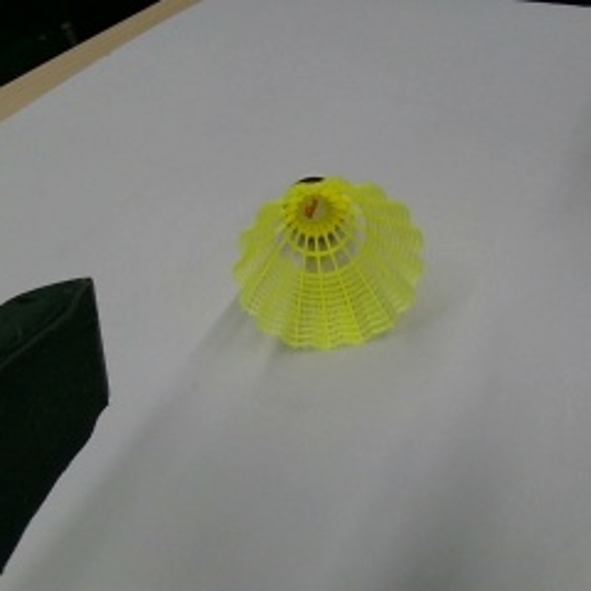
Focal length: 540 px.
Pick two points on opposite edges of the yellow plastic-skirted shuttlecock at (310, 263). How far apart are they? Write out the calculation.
True size ≈ 6.3 cm
Edge pixels: (240, 263), (422, 263)
Apparent size = 422 − 240 = 182 px
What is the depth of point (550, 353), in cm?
19.0
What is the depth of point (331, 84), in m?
0.337
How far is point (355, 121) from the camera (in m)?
0.304
